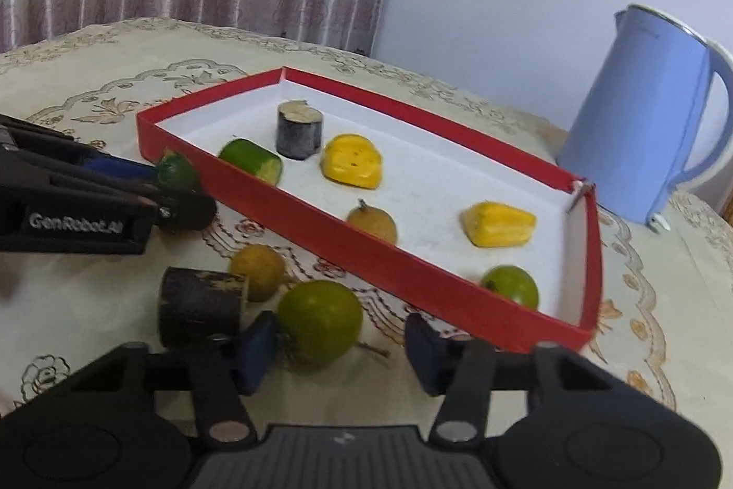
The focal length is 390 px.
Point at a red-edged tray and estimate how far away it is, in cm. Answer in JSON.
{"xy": [442, 166], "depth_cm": 32.2}
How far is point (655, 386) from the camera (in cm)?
16.9
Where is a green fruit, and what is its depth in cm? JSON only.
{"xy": [321, 314], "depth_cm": 13.5}
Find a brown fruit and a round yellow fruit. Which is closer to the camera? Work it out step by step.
Brown fruit: at (367, 218), depth: about 20.6 cm
Round yellow fruit: at (257, 263), depth: about 17.0 cm
Compare the depths: 17.0 < 20.6
Closer: round yellow fruit
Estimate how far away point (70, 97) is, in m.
0.330
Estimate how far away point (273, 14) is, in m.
1.022
